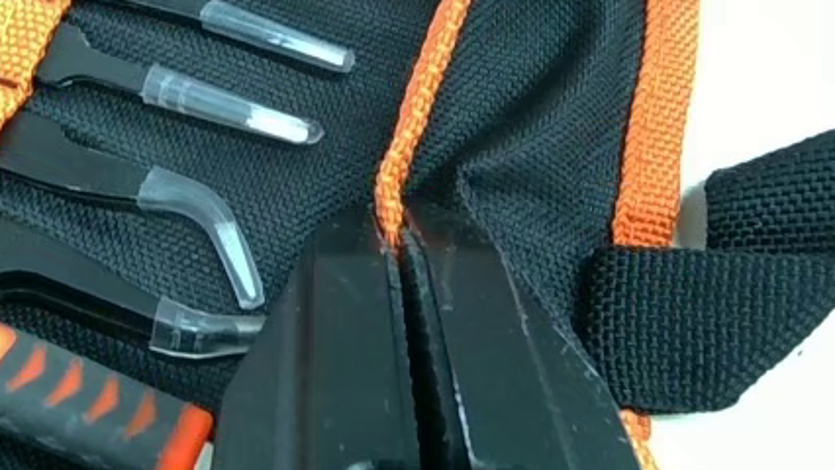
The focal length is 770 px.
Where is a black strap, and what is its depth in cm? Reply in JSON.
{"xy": [683, 326], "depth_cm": 9.3}
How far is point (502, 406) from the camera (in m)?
0.060
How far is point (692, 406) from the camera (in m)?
0.094
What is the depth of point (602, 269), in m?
0.098
